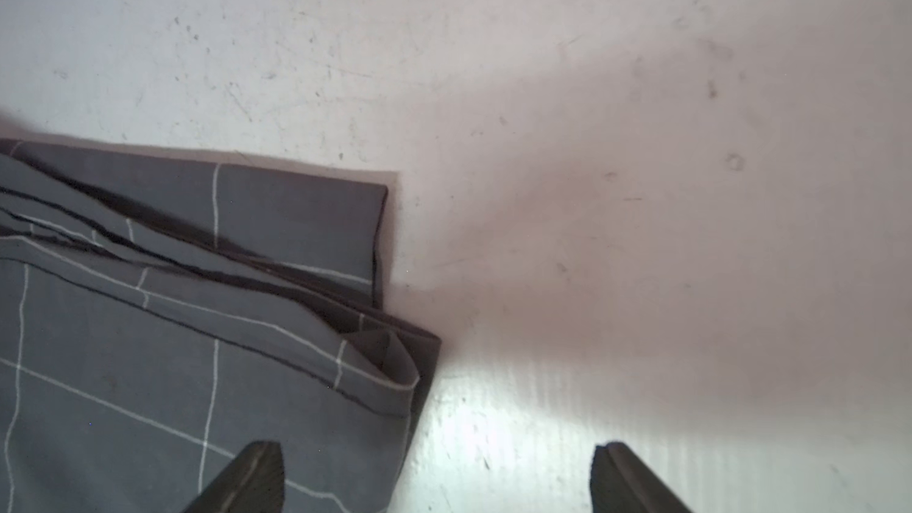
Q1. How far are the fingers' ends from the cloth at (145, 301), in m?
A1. Distance is 0.137m.

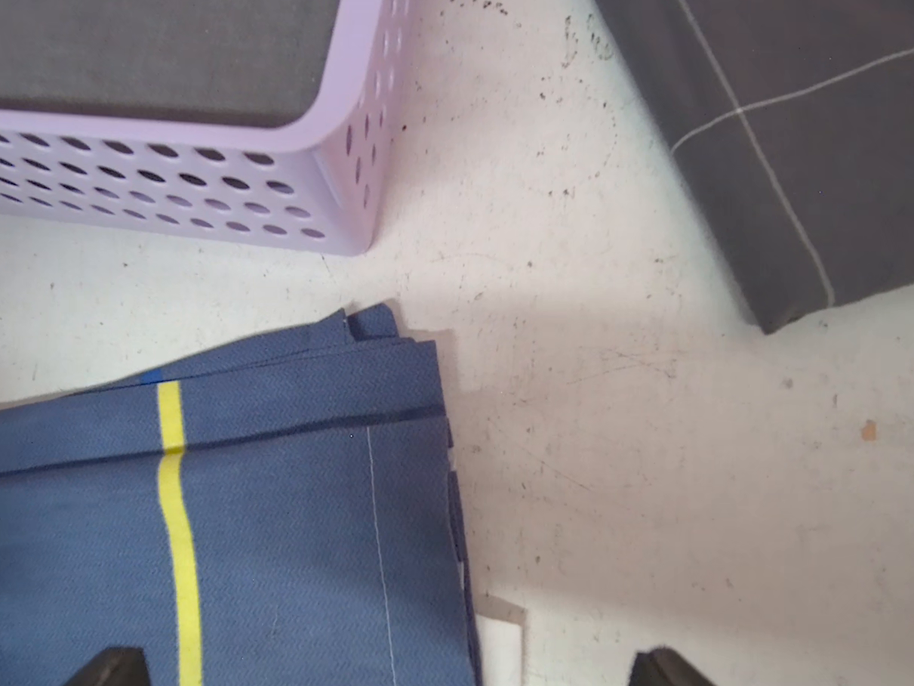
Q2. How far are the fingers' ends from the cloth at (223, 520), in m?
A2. Distance is 0.116m.

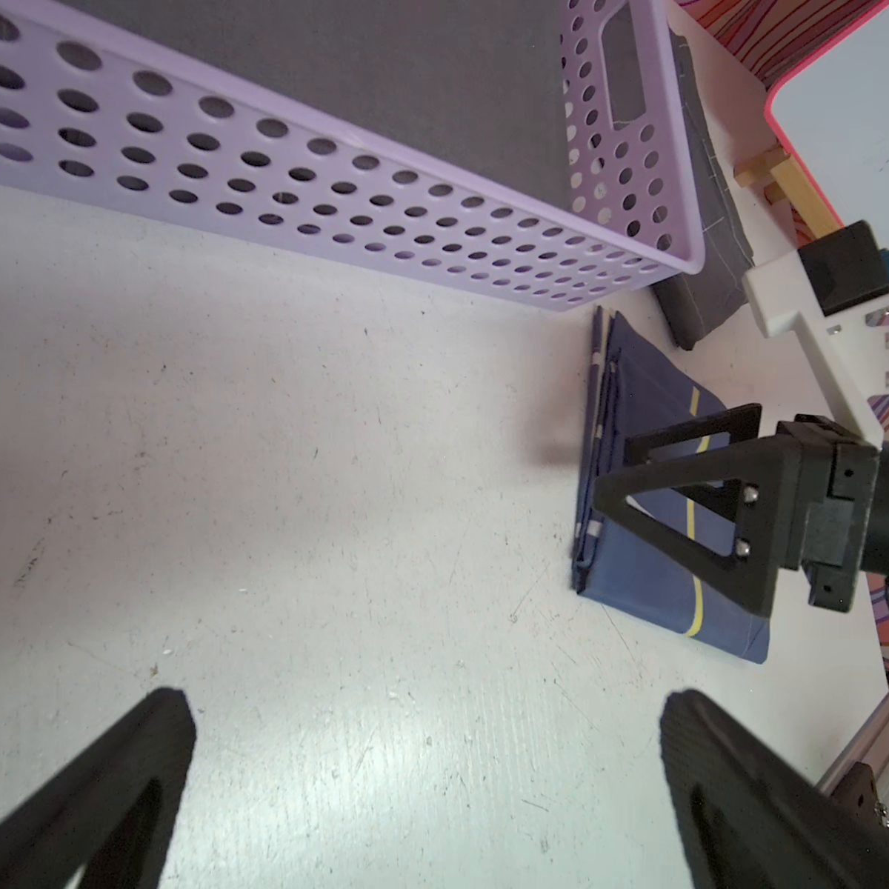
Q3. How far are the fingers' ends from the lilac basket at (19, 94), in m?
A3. Distance is 0.164m.

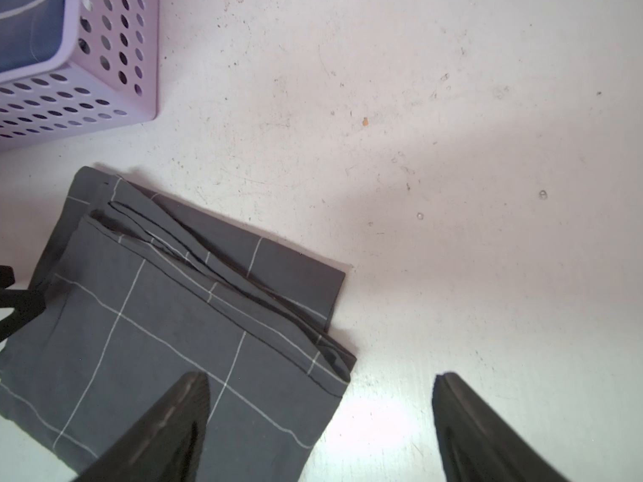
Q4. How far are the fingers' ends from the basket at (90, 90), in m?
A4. Distance is 0.247m.

